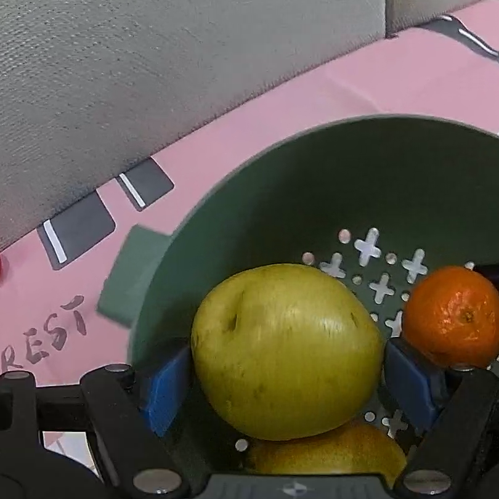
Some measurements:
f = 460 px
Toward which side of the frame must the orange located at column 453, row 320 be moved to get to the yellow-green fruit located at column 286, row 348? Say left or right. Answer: Left.
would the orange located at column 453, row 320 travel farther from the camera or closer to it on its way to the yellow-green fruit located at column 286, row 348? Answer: Closer.
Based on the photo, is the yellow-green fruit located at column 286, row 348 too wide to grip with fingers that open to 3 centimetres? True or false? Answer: True.
